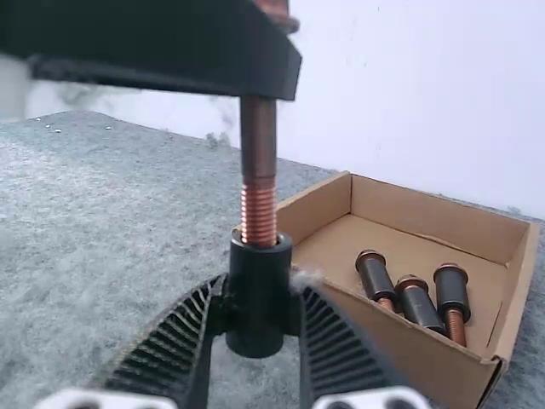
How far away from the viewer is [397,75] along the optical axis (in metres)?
0.39

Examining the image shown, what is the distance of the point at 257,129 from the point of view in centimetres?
9.6

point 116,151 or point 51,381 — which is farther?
point 116,151

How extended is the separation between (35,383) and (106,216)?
172mm

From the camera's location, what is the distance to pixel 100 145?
50.2cm

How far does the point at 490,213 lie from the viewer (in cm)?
28.2

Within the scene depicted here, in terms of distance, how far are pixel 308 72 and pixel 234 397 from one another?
0.36 meters

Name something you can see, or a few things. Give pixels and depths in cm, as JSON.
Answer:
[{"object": "sleeve", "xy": [255, 266], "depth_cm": 10.2}, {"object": "cardboard box", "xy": [444, 217], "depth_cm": 30.2}]

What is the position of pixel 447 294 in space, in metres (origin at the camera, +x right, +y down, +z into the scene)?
(0.099, 0.053, 0.228)

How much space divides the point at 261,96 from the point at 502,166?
0.36 metres

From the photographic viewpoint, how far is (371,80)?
0.41m

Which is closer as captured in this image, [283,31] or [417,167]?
[283,31]

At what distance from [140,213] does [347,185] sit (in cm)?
18.2

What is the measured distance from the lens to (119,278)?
0.25 m

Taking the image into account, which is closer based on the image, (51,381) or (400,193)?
(51,381)

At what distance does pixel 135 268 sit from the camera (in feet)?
0.86

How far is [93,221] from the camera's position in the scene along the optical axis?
12.51 inches

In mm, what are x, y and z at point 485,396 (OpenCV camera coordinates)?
(89, 83, 166)
